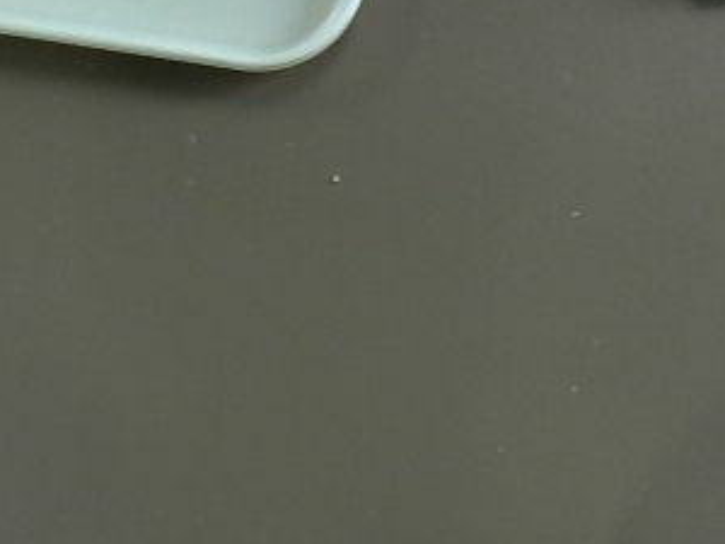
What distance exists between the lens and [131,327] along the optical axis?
1.161ft

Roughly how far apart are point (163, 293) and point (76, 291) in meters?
0.027

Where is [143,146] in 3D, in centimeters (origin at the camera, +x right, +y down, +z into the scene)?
(-6.8, -3.9, 36.3)

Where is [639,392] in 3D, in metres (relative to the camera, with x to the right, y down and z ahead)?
(0.084, 0.036, 0.331)

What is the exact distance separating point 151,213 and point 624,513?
173mm

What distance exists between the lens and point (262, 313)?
34.9 cm

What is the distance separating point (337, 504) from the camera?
0.337 meters

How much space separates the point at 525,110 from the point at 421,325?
0.074m

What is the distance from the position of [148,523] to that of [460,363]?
10.7 centimetres

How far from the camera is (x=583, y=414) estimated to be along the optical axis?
13.07 inches

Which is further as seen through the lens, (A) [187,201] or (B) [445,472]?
(A) [187,201]

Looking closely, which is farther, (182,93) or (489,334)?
(182,93)

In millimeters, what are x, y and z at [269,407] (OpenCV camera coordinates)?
(-28, 42, 344)

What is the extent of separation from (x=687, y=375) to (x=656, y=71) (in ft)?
0.311

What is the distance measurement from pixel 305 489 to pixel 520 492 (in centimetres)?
6.5

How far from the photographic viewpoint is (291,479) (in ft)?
1.115

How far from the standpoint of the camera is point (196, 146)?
1.182 feet

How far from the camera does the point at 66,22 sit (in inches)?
14.56

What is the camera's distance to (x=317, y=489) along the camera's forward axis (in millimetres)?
338

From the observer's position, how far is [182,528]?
342mm

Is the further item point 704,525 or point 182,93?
point 182,93
